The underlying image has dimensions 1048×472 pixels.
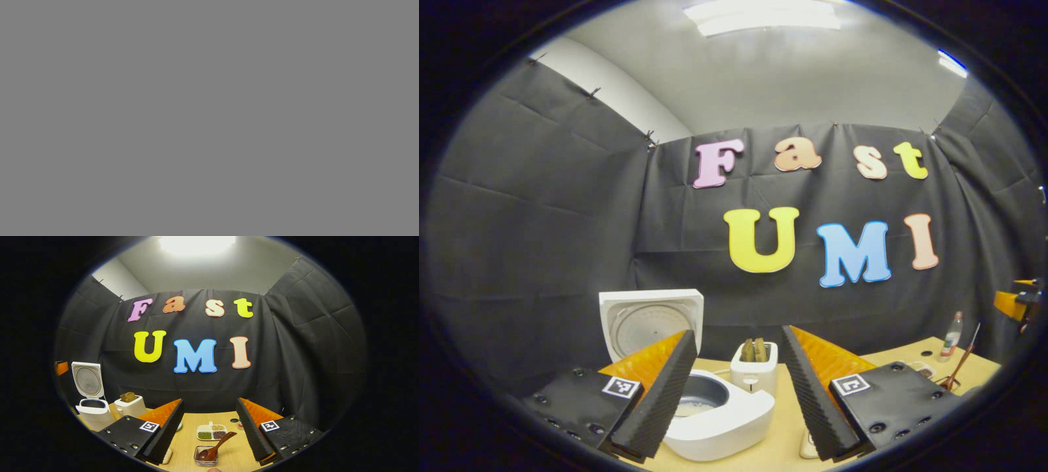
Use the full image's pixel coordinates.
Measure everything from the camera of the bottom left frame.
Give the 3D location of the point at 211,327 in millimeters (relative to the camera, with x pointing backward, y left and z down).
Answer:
(-905, -4, -288)

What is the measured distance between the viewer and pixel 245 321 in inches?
36.95

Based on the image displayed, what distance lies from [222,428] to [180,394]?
1.577 ft

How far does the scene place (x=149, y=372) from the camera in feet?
2.645

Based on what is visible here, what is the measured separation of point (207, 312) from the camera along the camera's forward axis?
938mm

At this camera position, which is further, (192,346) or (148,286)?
(148,286)

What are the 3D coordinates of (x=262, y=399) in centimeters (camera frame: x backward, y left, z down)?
(-72.2, -42.8, 41.3)

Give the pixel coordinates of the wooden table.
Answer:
(190,439)

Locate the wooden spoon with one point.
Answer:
(217, 445)

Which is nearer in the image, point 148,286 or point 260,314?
point 260,314

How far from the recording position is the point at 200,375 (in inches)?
32.34

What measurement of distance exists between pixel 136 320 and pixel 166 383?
81.0 cm

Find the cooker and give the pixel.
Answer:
[93,414]

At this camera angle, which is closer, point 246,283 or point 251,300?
point 251,300

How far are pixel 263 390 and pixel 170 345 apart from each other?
890 millimetres

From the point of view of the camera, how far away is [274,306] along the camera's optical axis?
2.837 ft

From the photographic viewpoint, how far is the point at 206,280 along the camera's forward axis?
1724mm

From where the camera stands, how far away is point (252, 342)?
878mm

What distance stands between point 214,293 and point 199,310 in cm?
37.6

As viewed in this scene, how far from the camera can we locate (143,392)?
30.32 inches

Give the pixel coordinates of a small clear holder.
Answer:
(206,457)
